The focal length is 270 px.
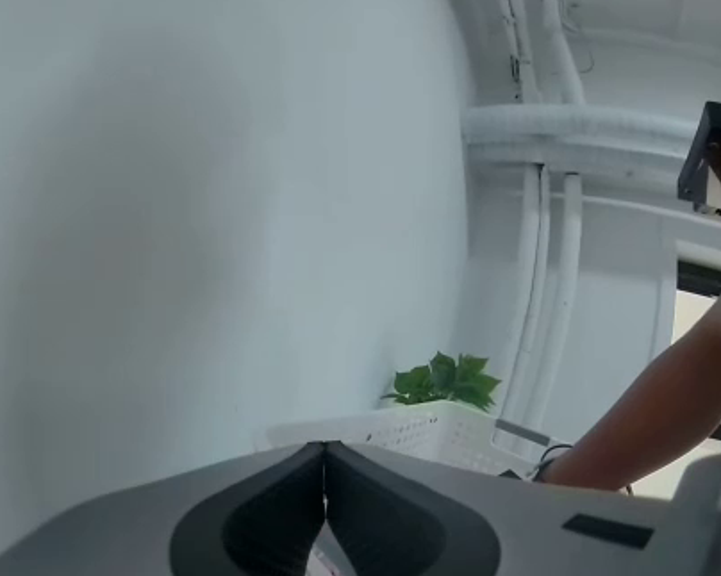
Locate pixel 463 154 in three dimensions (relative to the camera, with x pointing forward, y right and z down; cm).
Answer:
(119.3, 48.9, -62.9)

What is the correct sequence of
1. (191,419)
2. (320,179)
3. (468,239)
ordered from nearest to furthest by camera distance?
1. (191,419)
2. (320,179)
3. (468,239)

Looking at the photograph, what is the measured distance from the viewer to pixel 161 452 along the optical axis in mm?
227

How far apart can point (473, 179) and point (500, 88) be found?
0.68 meters

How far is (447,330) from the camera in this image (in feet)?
4.28

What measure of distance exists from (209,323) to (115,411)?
0.462ft

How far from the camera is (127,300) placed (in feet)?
0.65

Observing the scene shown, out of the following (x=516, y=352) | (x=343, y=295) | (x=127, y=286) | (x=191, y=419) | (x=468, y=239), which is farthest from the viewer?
(x=468, y=239)

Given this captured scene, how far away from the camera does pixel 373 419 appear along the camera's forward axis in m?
0.32

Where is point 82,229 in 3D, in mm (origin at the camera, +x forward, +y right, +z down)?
(158, -232, -57)

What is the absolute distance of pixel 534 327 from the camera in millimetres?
1125

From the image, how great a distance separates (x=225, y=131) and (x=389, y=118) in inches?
17.13

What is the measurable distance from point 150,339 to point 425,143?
2.779 ft

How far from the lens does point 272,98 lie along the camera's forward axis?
308 mm

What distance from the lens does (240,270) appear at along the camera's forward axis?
307 millimetres

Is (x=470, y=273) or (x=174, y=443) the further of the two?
(x=470, y=273)

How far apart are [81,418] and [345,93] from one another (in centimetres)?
59.6

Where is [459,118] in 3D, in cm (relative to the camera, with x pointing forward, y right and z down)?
(110.5, 45.7, -76.2)

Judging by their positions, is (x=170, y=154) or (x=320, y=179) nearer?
(x=170, y=154)

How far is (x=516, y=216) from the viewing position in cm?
144.1

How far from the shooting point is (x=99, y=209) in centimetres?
16.8

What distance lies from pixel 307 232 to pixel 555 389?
55.10 inches

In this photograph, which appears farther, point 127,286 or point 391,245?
point 391,245
